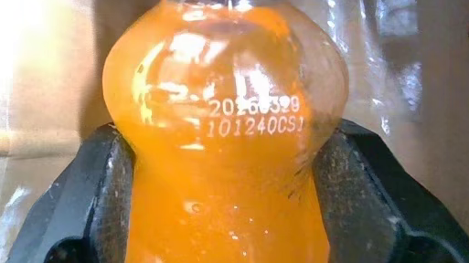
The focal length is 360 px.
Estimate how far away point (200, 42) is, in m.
0.074
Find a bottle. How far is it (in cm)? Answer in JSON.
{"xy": [226, 89], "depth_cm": 7.2}
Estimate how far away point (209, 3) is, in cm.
7.5
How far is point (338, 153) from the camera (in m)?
0.080
